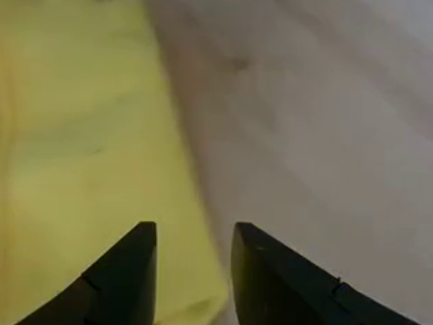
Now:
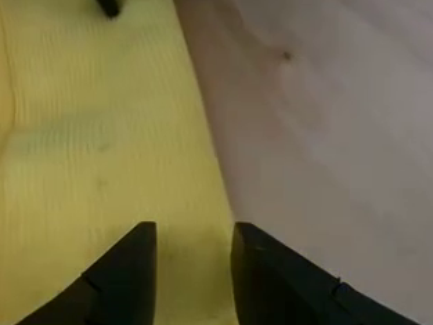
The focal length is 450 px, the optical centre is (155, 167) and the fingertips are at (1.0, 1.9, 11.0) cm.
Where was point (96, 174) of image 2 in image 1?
[91, 177]
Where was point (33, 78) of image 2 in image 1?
[32, 90]
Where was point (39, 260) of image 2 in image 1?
[44, 259]
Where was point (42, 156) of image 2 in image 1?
[42, 162]
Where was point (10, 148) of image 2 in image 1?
[14, 155]
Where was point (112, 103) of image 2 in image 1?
[102, 110]
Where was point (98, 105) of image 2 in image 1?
[90, 113]
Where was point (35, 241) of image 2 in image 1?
[40, 241]
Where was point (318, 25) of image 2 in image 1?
[274, 38]
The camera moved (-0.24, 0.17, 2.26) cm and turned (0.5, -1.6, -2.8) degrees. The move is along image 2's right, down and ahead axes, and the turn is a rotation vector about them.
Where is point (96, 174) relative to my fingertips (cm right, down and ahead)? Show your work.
Same point in image 1: (91, 177)
Lens distortion: small
Without the rotation = (91, 177) rotated by (-0.5, 1.6, 2.8) degrees = (103, 178)
Shift in x = 103 − 96 = 7 px, too small to triangulate
Estimated depth ≈ 14.0 cm
Right of the camera = (x − centre x) × depth ÷ focal length = (96 − 155) × 14.0 ÷ 450 = -1.8 cm
Down from the camera = (y − centre y) × depth ÷ focal length = (174 − 167) × 14.0 ÷ 450 = 0.2 cm
From the fingertips = (right, down, depth) − fingertips = (-1.8, 0.2, 14.0) − (1.0, 1.9, 11.0) = (-2.8, -1.7, 3.0) cm
Would closing now pinch that exact spot? no
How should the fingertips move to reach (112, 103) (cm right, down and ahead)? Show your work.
Same point in image 1: (102, 110)
Lens distortion: small
Without the rotation = (102, 110) rotated by (-0.5, 1.6, 2.8) degrees = (117, 112)
Shift in y = 112 − 103 = 9 px, too small to triangulate
Estimated depth ≈ 15.0 cm
Right of the camera = (x − centre x) × depth ÷ focal length = (112 − 155) × 15.0 ÷ 450 = -1.4 cm
Down from the camera = (y − centre y) × depth ÷ focal length = (103 − 167) × 15.0 ÷ 450 = -2.1 cm
From the fingertips = (right, down, depth) − fingertips = (-1.4, -2.1, 15.0) − (1.0, 1.9, 11.0) = (-2.4, -4.0, 4.0) cm
Would closing now pinch that exact spot? no
